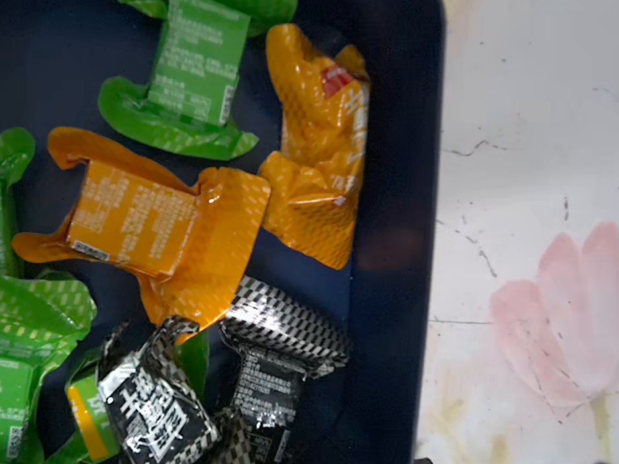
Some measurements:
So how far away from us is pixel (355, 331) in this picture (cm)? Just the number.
21.0
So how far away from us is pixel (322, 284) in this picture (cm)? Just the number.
21.2
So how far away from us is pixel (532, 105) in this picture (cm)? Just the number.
26.7
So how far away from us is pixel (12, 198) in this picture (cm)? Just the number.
15.1
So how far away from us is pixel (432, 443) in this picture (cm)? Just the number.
24.5
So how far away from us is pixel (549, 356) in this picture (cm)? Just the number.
27.7
